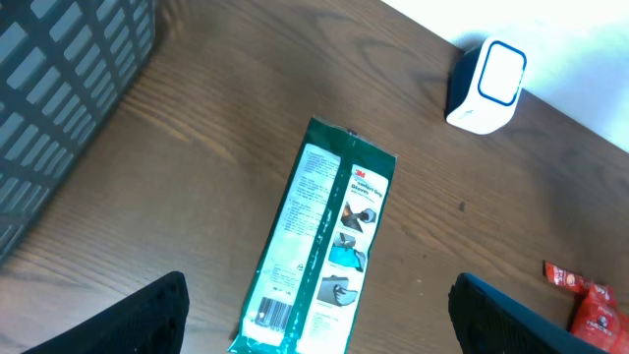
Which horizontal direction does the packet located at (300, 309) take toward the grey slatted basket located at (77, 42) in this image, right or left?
Left
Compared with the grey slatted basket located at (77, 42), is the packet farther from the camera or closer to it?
Farther
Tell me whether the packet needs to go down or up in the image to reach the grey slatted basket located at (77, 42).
Up
